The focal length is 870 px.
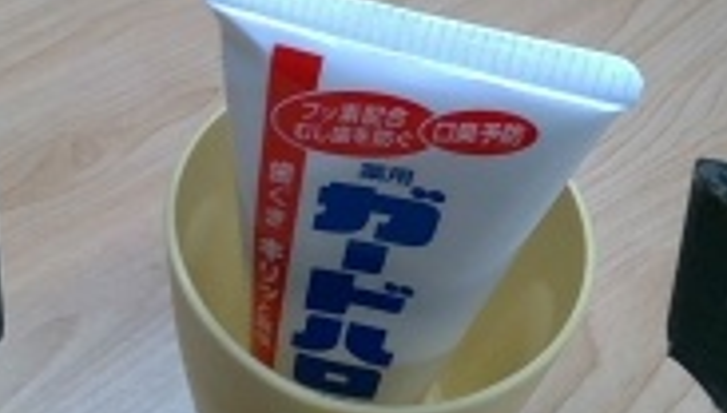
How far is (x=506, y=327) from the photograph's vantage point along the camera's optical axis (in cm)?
20.5

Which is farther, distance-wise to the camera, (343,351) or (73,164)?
(73,164)

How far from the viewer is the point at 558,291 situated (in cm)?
18.8

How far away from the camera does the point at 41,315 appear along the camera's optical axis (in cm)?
26.0

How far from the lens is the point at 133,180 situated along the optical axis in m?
0.30

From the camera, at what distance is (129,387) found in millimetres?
252

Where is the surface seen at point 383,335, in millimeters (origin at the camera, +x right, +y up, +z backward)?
(3, -24, -163)

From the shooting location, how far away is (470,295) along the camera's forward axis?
0.15 meters

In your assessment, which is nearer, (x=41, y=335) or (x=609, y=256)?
(x=41, y=335)

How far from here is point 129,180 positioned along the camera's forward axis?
297mm

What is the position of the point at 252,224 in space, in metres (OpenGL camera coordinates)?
(-0.020, -0.003, -0.153)

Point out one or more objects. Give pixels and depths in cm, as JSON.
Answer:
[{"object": "toothpaste tube", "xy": [391, 196], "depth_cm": 13.9}]

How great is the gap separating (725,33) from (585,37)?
0.06 meters

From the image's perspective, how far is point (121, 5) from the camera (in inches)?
13.89

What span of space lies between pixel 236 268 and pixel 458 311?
6.7 cm

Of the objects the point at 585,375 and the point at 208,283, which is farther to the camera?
the point at 585,375

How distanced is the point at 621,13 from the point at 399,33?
0.976 feet

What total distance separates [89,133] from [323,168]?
19.6 cm
